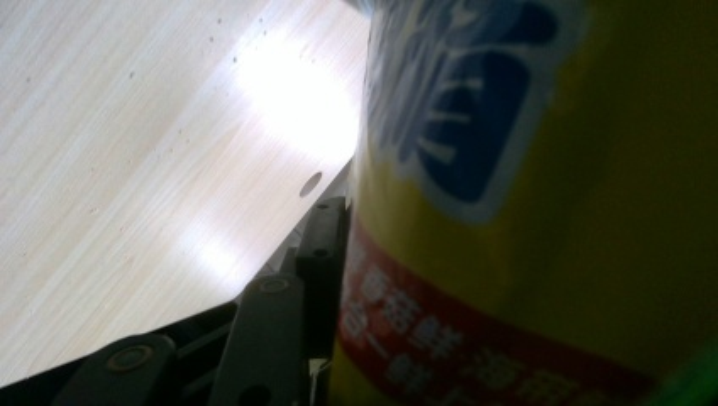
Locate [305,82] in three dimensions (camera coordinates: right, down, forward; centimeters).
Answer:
(-5.0, -11.4, 34.8)

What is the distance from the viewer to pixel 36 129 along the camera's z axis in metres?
0.18

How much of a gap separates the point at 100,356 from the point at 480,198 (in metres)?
0.07

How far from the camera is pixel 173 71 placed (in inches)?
8.59

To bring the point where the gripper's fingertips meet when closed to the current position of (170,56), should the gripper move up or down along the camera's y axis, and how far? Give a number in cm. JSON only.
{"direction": "up", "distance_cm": 9.0}

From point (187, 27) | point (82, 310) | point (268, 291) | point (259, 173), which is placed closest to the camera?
point (268, 291)

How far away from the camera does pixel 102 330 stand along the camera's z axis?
1.204ft

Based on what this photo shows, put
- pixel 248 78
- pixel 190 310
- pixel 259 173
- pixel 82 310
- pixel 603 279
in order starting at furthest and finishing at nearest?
pixel 190 310
pixel 259 173
pixel 82 310
pixel 248 78
pixel 603 279

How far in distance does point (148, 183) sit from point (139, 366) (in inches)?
9.46

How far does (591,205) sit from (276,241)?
2.025 feet

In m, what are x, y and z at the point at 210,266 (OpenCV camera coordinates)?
(-0.192, 0.083, 0.478)

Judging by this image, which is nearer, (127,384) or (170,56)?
(127,384)

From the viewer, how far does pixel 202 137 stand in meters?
0.28

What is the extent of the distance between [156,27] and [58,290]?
0.21 meters

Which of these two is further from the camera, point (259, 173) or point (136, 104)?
point (259, 173)

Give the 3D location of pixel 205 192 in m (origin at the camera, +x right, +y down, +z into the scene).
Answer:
(-0.142, -0.010, 0.342)

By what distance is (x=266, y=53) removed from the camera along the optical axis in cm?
27.5

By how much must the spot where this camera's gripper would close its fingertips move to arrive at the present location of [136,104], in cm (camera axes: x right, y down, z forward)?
(-13.8, -6.4, 10.1)

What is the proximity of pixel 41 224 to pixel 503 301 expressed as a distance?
26.8cm

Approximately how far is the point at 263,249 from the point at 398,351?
1.900 feet

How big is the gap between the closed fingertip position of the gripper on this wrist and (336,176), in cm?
55.5

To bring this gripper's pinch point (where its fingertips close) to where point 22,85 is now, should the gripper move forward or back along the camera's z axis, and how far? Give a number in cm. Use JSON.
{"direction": "forward", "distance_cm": 4.8}

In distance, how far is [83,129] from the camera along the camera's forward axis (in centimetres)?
19.8

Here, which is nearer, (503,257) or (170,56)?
(503,257)

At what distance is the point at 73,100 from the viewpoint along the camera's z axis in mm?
182

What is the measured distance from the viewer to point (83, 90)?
18.3 cm

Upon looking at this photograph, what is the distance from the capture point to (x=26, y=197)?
7.84 inches
